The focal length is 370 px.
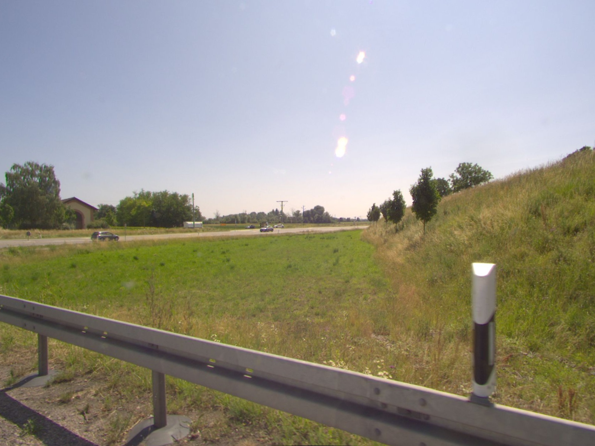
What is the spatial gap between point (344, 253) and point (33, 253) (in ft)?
102

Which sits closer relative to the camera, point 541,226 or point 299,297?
point 541,226

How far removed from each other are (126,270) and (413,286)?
20.9 m

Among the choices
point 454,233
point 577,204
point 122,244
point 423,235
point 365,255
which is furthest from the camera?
point 122,244

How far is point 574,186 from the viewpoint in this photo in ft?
48.6

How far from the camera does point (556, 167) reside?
19.5 m

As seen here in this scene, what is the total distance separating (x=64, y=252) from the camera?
130 ft

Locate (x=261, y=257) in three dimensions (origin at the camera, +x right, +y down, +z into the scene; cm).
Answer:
(-350, 323, 3563)

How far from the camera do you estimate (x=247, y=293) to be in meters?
18.8

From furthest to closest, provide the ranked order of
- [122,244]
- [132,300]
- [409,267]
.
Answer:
1. [122,244]
2. [409,267]
3. [132,300]

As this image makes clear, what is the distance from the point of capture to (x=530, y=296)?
1072cm

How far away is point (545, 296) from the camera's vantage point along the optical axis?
10.4m

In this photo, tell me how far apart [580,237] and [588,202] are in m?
2.21

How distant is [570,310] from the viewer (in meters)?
9.15

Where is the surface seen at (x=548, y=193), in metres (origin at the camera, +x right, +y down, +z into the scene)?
(11.32, -1.27, 16.03)

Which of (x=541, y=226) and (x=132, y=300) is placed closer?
(x=541, y=226)

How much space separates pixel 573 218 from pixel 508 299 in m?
4.90

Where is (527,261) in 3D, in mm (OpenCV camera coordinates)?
(7840, 1272, 12082)

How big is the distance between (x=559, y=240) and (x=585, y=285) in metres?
2.45

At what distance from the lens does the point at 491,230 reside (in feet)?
54.2

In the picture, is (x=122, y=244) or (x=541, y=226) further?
(x=122, y=244)

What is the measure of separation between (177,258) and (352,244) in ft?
87.5

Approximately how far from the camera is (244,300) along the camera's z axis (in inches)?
672
